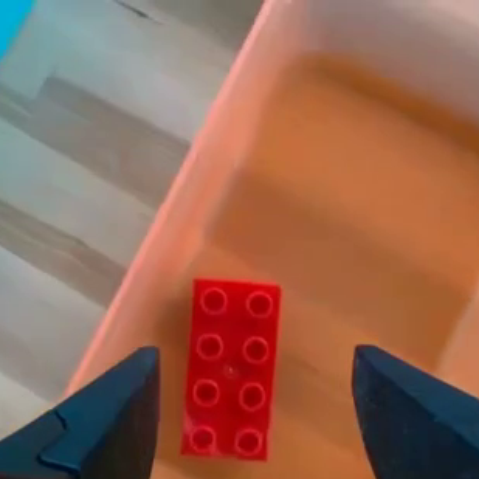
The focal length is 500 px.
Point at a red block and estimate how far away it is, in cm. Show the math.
Pixel: (237, 307)
Endpoints: (223, 456), (238, 283)
Apparent size = √((238 - 223)² + (456 - 283)²) = 174 px
True size ≈ 6.1 cm
Depth = focal length · true size / apparent size = 500 · 6.1 / 174 = 17.5 cm
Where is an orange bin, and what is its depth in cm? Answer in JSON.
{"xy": [437, 175], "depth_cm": 20.2}
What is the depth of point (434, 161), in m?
0.202
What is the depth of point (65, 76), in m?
0.204
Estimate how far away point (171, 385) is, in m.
0.200
